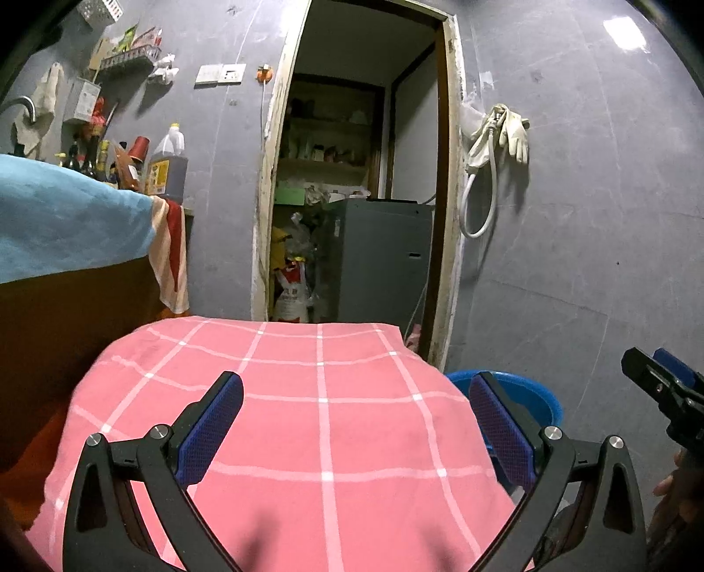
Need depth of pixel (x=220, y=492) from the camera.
Its depth is about 14.1 centimeters.
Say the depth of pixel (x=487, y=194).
91.2 centimeters from the camera.
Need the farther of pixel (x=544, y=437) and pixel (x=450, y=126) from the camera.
That's pixel (x=450, y=126).
